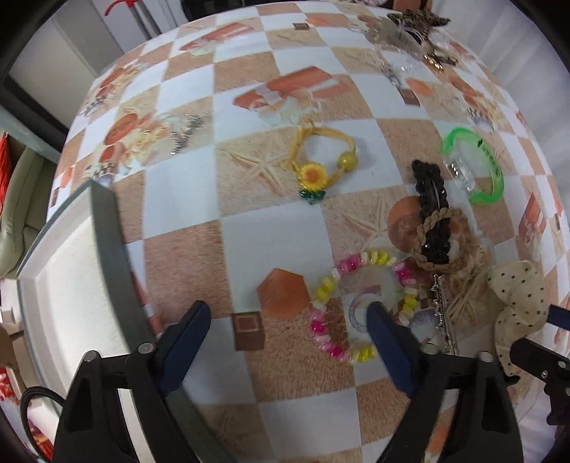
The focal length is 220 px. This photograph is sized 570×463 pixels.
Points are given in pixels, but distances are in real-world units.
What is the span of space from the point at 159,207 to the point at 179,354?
4.46 inches

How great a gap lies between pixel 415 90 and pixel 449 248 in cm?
16.6

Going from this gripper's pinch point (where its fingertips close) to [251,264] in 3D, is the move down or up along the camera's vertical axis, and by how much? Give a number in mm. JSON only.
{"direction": "up", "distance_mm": 22}

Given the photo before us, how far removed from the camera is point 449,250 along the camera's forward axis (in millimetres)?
131

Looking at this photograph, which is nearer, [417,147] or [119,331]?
[119,331]

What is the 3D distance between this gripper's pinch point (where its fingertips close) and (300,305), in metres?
0.009

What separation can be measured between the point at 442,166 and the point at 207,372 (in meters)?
0.239

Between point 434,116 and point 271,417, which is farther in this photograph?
point 434,116

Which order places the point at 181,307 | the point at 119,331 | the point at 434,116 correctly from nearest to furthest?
the point at 119,331
the point at 181,307
the point at 434,116

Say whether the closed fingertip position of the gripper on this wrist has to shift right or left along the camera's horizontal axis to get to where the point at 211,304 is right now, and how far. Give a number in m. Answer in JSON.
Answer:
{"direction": "left", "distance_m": 0.048}

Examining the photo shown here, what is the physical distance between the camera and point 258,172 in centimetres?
14.5

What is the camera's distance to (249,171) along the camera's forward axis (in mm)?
146

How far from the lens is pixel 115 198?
148 mm

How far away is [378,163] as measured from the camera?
144 millimetres

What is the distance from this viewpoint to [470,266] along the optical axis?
12.8 centimetres

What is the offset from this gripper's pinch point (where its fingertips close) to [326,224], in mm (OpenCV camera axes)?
(25, -47, 7)

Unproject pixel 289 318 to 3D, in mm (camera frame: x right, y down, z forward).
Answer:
(1, 45, 128)

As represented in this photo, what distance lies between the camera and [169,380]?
0.061 meters

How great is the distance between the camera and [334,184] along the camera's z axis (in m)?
0.142

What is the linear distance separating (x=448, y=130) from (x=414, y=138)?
0.173ft

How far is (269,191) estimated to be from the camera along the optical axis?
14.2cm

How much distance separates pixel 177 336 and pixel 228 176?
110 mm

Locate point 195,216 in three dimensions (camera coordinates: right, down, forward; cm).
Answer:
(-6.4, -1.9, 14.2)

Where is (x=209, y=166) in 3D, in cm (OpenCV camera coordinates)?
(-5.8, -5.7, 14.8)

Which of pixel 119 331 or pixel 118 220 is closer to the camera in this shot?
pixel 119 331

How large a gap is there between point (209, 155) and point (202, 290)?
98mm

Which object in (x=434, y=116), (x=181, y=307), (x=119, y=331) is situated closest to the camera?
(x=119, y=331)
